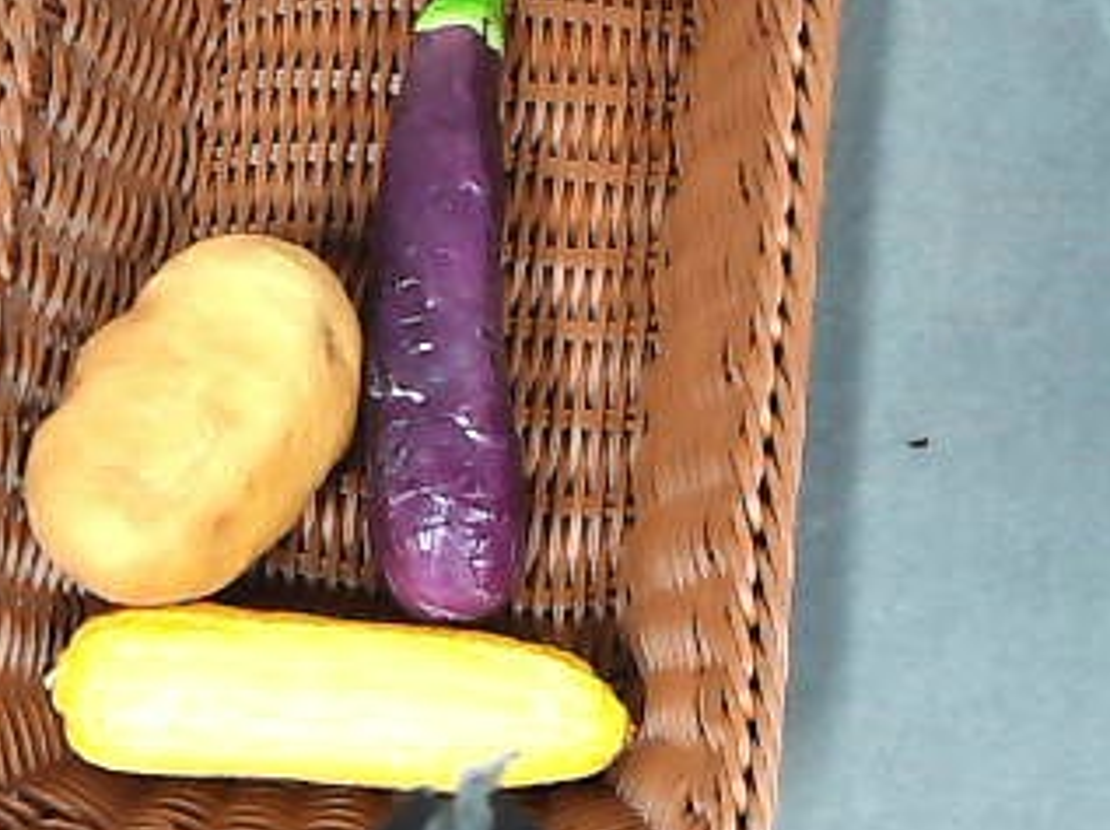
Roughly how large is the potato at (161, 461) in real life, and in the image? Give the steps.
Real size ~ 9.0 cm
Edges: (62, 561), (339, 284)
Size in pixels = sqrt((339 - 62)**2 + (561 - 284)**2) = 392 px
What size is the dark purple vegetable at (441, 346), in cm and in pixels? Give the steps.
Real size ~ 15.4 cm
Edges: (428, 7), (452, 619)
Size in pixels = sqrt((452 - 428)**2 + (619 - 7)**2) = 612 px
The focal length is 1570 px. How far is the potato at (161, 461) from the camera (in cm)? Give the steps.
Distance from the camera = focal length * real size / size in pixels = 1570 * 9.0 / 392 = 36.0 cm
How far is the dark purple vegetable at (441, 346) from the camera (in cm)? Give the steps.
Distance from the camera = focal length * real size / size in pixels = 1570 * 15.4 / 612 = 39.5 cm
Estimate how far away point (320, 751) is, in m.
0.358
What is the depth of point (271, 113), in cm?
42.2
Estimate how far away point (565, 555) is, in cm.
40.1
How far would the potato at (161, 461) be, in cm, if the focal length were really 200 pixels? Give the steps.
Distance from the camera = focal length * real size / size in pixels = 200 * 9.0 / 392 = 4.6 cm
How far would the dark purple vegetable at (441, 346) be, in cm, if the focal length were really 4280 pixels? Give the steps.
Distance from the camera = focal length * real size / size in pixels = 4280 * 15.4 / 612 = 107.7 cm
